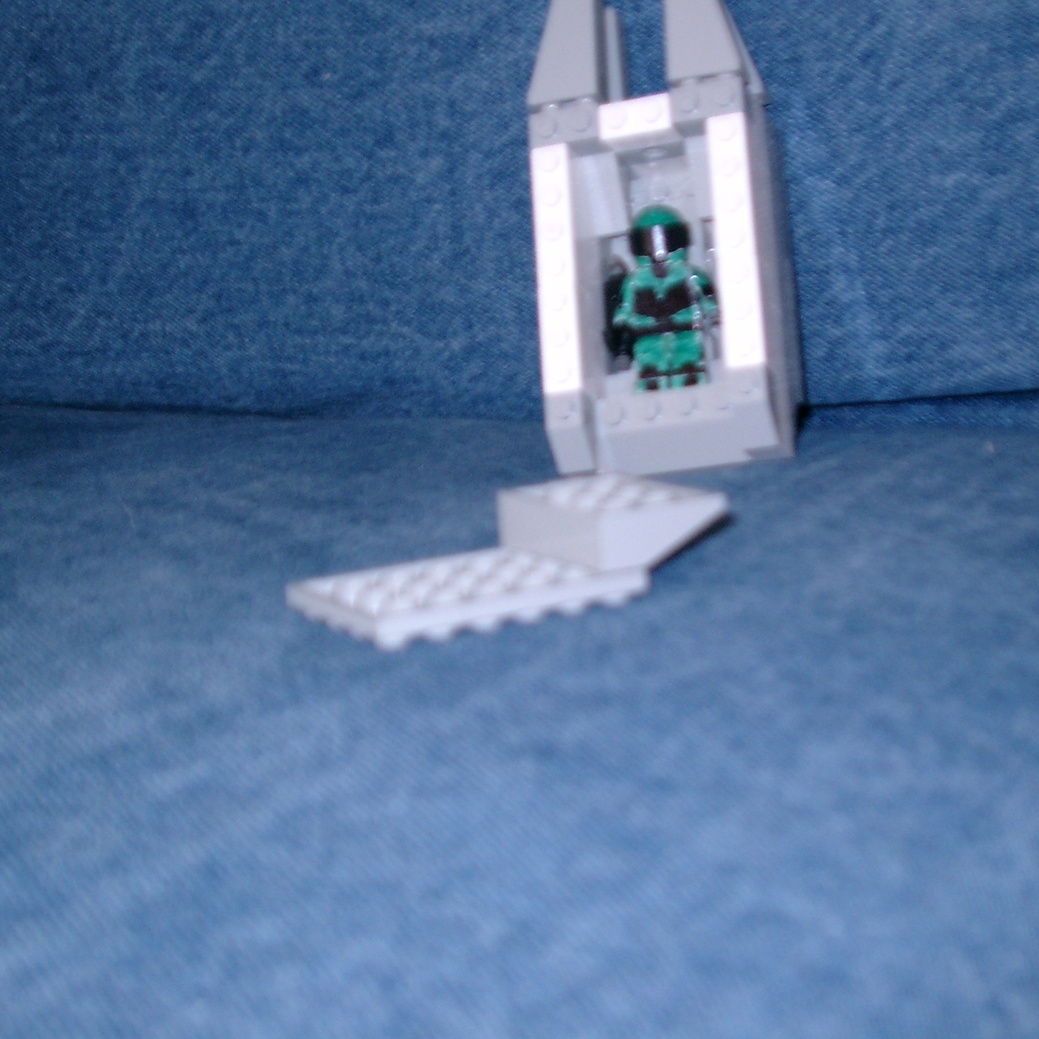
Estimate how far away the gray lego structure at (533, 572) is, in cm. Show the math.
Opposite edges: (287, 600), (727, 507)
Physical size ≈ 7.3 cm
Apparent size = √((727 - 287)² + (600 - 507)²) = 450 px
Focal length ≈ 2370 px
Distance = focal length × physical size / apparent size = 2370 × 7.3 / 450 = 38.4 cm
